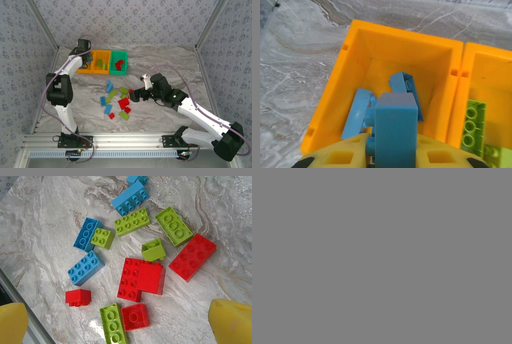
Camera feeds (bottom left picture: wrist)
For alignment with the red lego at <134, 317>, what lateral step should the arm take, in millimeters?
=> right by 26 millimeters
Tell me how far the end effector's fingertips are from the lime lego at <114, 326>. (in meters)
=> 0.212 meters
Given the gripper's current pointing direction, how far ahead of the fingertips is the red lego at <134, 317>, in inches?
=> 4.8 inches
